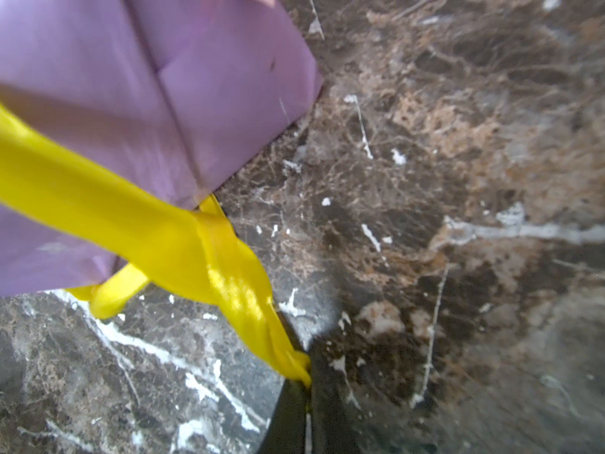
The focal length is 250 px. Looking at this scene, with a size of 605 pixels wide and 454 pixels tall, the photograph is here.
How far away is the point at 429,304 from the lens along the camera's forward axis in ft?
0.276

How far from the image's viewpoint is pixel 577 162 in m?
0.070

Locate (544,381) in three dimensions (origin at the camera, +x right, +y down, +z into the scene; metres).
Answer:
(0.071, 0.042, 0.073)

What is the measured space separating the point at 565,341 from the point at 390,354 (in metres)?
0.049

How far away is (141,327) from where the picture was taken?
5.33 inches

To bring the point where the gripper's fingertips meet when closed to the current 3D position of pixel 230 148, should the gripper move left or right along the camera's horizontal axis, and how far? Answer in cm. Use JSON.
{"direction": "left", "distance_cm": 3.2}

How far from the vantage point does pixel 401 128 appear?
87mm

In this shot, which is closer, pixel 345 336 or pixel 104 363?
pixel 345 336

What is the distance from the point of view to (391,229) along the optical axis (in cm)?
8.8

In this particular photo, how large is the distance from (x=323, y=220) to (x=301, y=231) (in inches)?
0.40

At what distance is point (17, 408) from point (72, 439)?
6.3cm

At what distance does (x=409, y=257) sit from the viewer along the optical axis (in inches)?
3.40

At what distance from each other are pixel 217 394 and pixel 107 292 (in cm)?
7.8

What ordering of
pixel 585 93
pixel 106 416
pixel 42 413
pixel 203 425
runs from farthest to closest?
pixel 42 413 → pixel 106 416 → pixel 203 425 → pixel 585 93

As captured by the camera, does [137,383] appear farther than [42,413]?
No

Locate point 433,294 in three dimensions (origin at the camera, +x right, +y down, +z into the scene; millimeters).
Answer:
(44, 21, 84)

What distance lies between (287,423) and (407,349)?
4.5 centimetres

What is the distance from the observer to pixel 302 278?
0.332 feet

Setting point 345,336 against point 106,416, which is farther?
point 106,416

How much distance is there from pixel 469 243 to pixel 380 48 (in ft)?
0.230

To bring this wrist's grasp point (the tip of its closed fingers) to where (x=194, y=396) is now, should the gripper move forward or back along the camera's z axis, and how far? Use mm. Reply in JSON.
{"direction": "forward", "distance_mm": 26}

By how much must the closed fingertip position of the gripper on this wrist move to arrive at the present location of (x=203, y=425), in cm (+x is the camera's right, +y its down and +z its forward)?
(-4.9, 3.6, 2.4)

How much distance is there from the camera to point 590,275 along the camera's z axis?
2.71 inches

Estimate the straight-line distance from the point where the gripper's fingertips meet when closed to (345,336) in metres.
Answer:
0.018

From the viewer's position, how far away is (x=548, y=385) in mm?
72

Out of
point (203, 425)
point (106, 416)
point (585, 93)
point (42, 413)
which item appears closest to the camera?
point (585, 93)

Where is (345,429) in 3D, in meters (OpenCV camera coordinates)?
(0.010, 0.046, 0.062)
